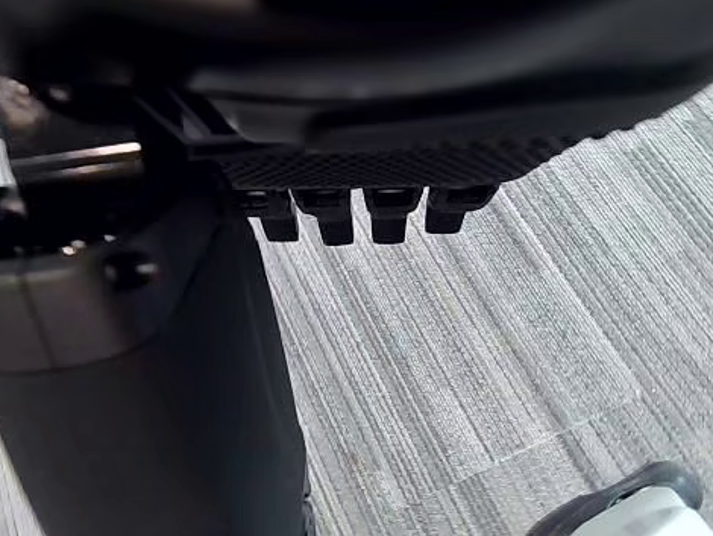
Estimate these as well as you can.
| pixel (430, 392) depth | 56 cm |
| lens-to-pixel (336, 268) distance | 63 cm |
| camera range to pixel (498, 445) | 53 cm |
